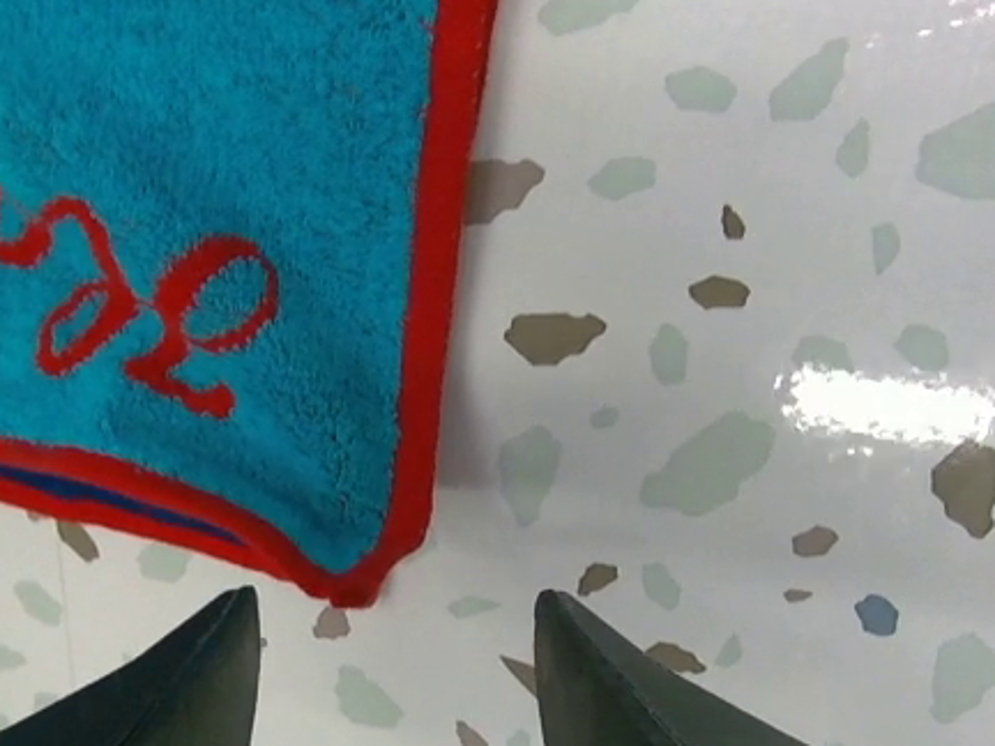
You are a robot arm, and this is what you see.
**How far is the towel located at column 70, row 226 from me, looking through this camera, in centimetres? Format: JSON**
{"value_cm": 18.9}

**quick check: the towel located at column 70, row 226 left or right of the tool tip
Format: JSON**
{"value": "left"}

